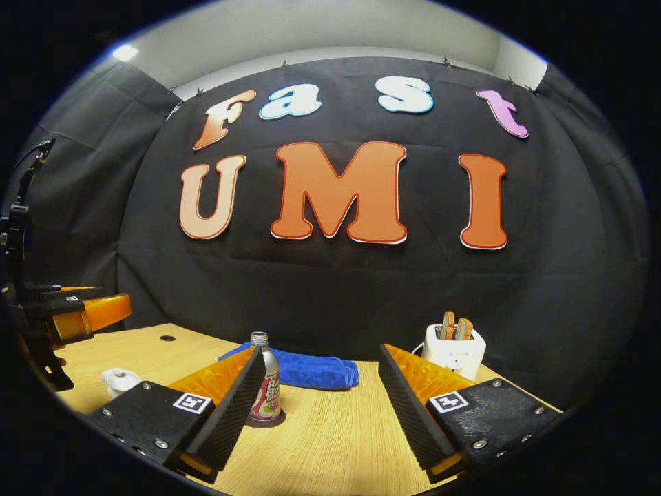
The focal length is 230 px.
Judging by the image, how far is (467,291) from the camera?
509 millimetres

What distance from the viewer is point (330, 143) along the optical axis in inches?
23.09

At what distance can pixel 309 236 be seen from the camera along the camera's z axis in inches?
22.74

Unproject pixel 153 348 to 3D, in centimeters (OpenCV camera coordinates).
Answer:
(-50.5, 32.4, 41.2)

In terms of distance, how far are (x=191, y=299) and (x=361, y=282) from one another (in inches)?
22.78

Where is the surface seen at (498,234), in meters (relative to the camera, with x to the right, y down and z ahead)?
(0.481, -0.047, 0.496)

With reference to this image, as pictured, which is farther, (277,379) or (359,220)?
(359,220)

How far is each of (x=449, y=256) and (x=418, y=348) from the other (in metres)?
0.303

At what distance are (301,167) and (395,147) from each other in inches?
11.03

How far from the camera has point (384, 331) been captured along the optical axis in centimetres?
54.8

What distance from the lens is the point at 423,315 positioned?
0.529 m

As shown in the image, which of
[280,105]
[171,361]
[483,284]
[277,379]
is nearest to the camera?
[277,379]

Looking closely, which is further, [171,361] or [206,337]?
[206,337]

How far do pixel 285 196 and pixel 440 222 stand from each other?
0.429 metres

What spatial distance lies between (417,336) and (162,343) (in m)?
0.758

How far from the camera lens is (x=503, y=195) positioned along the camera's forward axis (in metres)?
0.497

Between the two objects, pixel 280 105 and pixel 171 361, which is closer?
pixel 171 361

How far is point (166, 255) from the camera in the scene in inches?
26.02

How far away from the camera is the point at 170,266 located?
2.157 feet

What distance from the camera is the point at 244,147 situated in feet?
2.085

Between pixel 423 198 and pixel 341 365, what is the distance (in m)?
0.539

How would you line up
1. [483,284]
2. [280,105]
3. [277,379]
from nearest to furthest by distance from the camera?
[277,379] < [483,284] < [280,105]

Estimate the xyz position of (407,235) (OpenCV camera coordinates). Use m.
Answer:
(0.197, -0.036, 0.538)
